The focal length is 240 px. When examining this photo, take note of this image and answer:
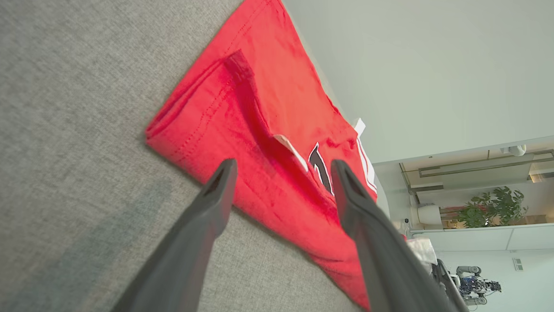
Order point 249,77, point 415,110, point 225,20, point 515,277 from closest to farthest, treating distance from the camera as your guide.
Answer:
point 249,77
point 225,20
point 415,110
point 515,277

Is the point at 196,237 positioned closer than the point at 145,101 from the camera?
Yes

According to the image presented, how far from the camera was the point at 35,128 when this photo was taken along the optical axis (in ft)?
0.277

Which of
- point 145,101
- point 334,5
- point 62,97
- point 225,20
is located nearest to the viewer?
point 62,97

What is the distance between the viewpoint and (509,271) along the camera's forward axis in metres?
2.535

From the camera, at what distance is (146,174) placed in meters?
0.115

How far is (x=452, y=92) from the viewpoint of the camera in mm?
660

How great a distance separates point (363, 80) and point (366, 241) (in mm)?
714

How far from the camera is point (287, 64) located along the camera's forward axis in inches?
9.66

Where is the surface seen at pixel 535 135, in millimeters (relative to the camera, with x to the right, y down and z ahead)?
(806, -63, 686)

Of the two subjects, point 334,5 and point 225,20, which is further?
point 334,5

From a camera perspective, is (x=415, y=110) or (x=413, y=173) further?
(x=413, y=173)

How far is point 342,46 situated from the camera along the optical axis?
2.049ft

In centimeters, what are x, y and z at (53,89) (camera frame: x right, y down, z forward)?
(-9.0, -2.7, 9.0)

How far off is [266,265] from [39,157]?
0.148 meters

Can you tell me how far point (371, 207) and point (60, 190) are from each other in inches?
4.63

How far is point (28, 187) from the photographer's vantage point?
0.269ft

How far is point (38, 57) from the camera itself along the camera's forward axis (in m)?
0.087

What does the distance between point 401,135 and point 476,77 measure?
10.94 inches

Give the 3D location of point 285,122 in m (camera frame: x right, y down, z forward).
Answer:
(0.009, -0.030, 0.214)

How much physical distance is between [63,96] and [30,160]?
0.092ft

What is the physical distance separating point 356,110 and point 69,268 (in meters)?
0.811

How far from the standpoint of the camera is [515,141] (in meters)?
0.721
